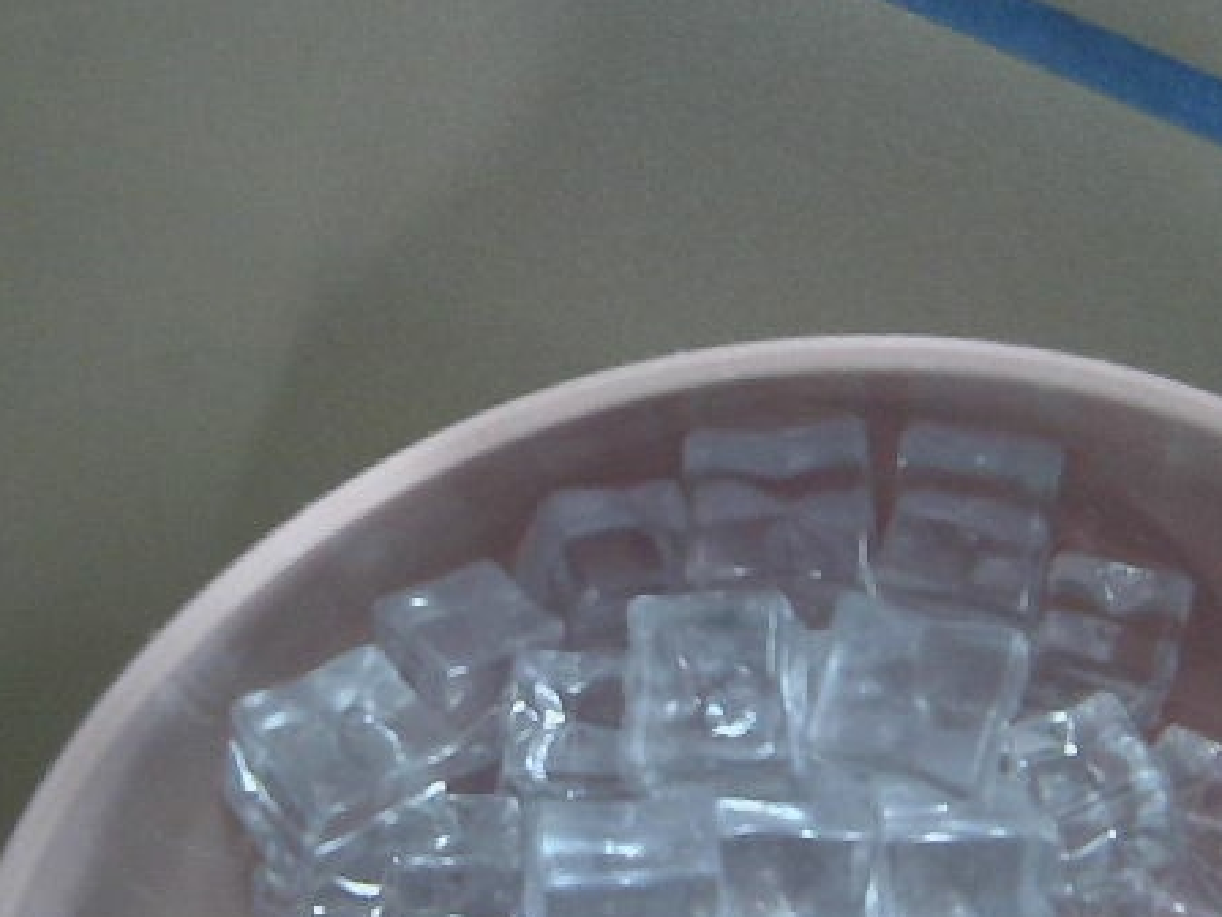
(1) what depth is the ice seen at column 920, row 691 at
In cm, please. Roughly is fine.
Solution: 17 cm
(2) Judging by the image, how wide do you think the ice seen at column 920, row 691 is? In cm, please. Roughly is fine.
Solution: 3 cm
